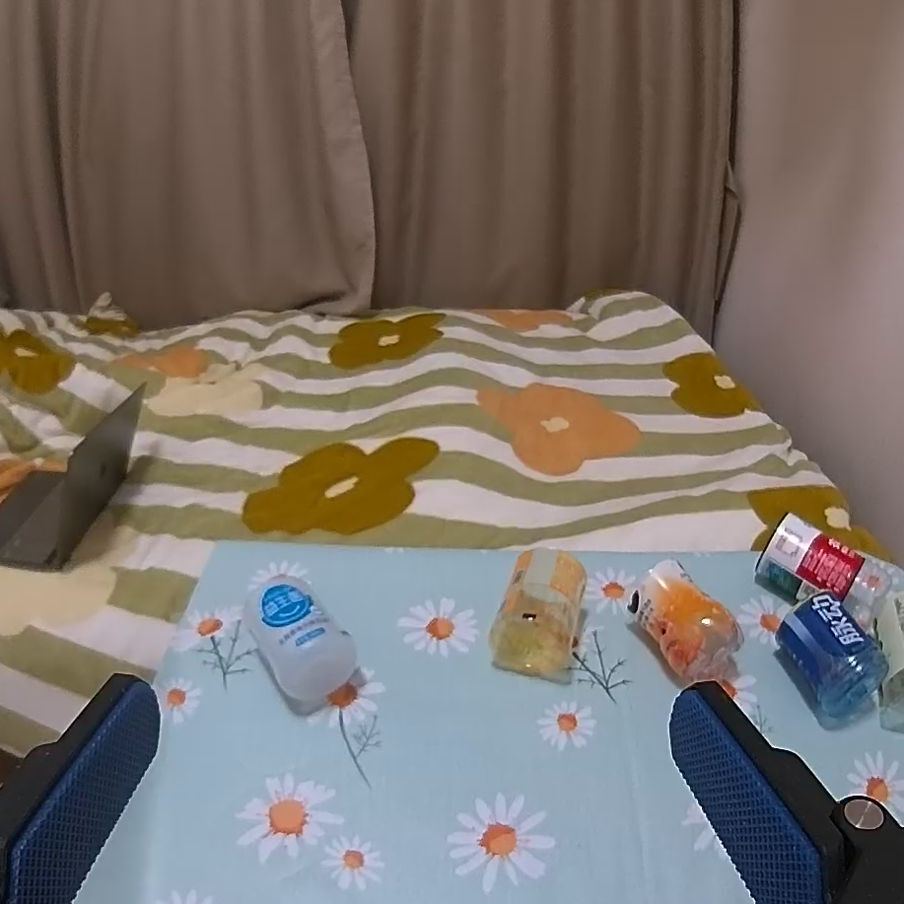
How long would a straight line from the flowered striped quilt at pixel x=594, y=422 to the white bottle at pixel x=310, y=654 be?
(A) 44.5 cm (B) 82.1 cm (C) 151.5 cm (D) 24.1 cm
B
What's the depth to the flowered striped quilt at pixel x=594, y=422?
(A) 25.9 cm (B) 106.7 cm (C) 12.8 cm (D) 52.6 cm
B
I'd like the real length of the white bottle at pixel x=310, y=654, please.
(A) 9.1 cm (B) 19.8 cm
A
